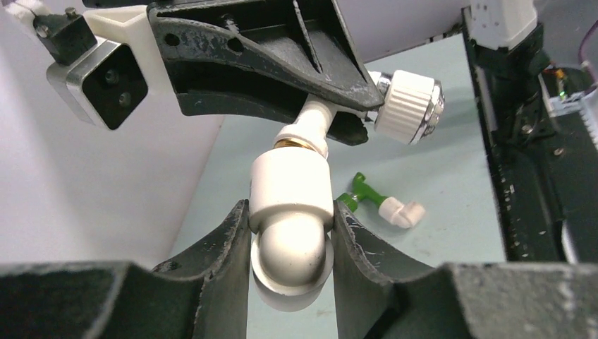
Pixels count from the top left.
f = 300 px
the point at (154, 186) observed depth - 759mm
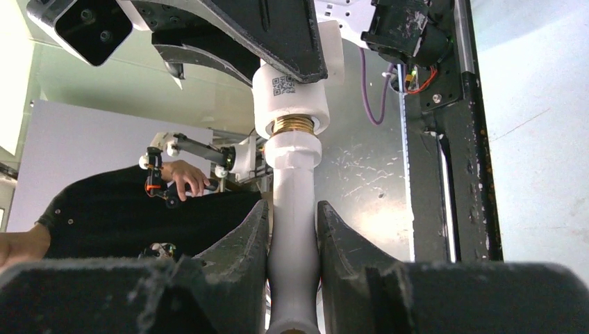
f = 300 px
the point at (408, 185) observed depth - 521mm
